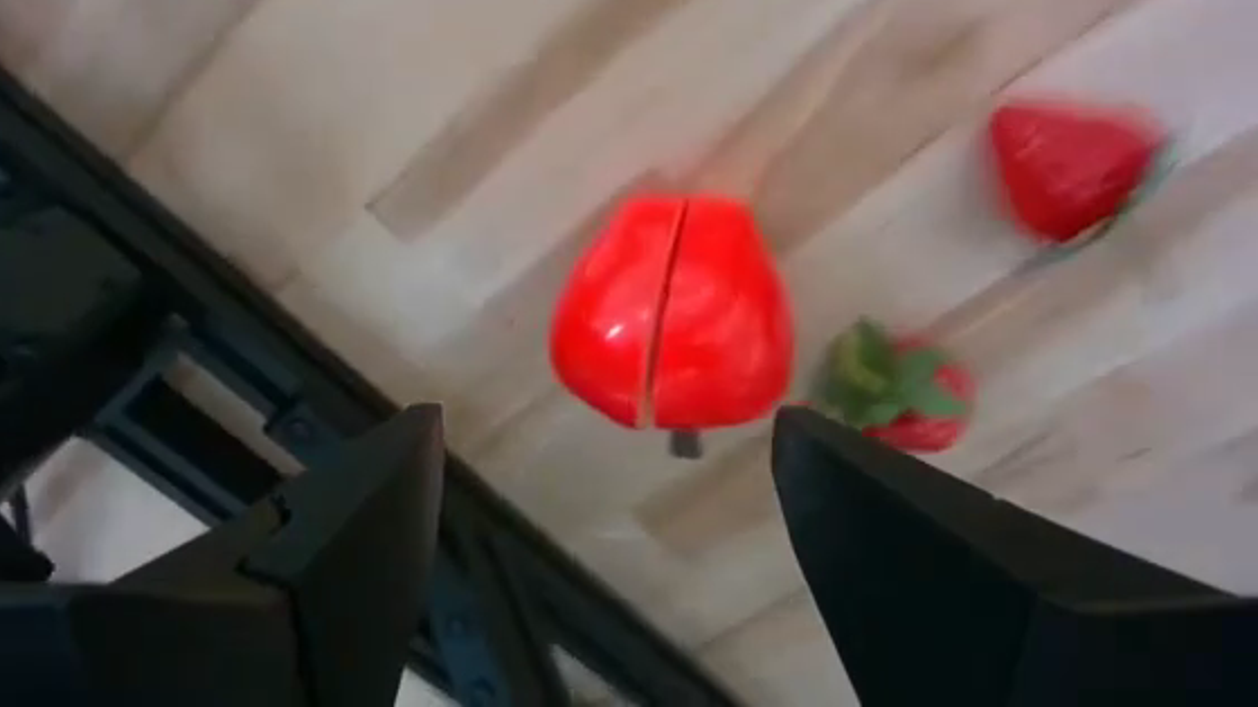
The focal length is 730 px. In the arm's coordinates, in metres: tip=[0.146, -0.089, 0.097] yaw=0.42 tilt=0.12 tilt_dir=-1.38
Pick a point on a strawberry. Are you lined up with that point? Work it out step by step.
Strawberry: at (1074, 151)
Going straight down, the gripper lands at: (595, 259)
Error right in the picture ≈ 0.113 m
Error up in the picture ≈ 0.023 m
Picture right, in the arm's axes = (cos(yaw), sin(yaw)) = (cos(0.42), sin(0.42)) = (0.913, 0.408)
Picture up, in the arm's axes = (-sin(yaw), cos(yaw)) = (-0.408, 0.913)
Move = error right · picture right + error up · picture up = 0.113 · (0.913, 0.408) + 0.023 · (-0.408, 0.913) = (0.094, 0.067) m
Goal = tip + move = (0.146, -0.089) + (0.094, 0.067) = (0.240, -0.022) m
Length of the move = √(0.094² + 0.067²) = 0.115 m
Lined up (within 0.02 m)? 0.115 ≥ 0.02, so no
